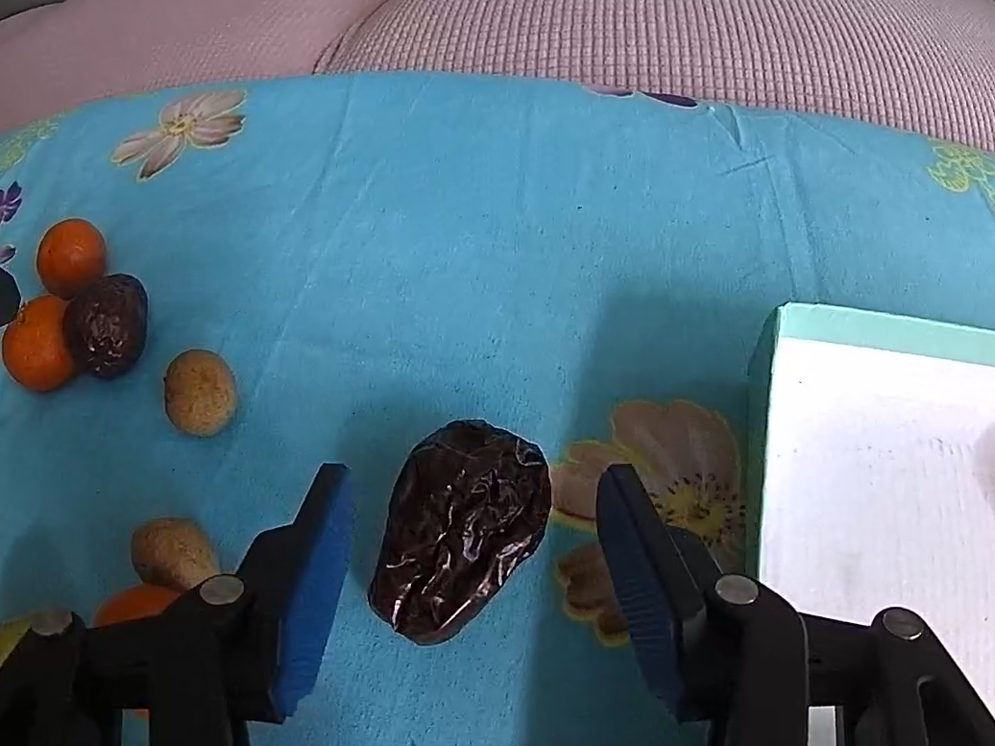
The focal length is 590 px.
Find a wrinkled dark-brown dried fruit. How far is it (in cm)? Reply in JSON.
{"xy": [462, 526], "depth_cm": 12.3}
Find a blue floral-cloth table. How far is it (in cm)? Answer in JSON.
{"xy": [474, 243], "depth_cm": 20.7}
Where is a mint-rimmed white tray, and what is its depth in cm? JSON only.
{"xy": [955, 531], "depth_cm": 11.7}
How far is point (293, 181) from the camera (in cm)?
24.2
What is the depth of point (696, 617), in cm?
6.8
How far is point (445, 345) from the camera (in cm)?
18.2
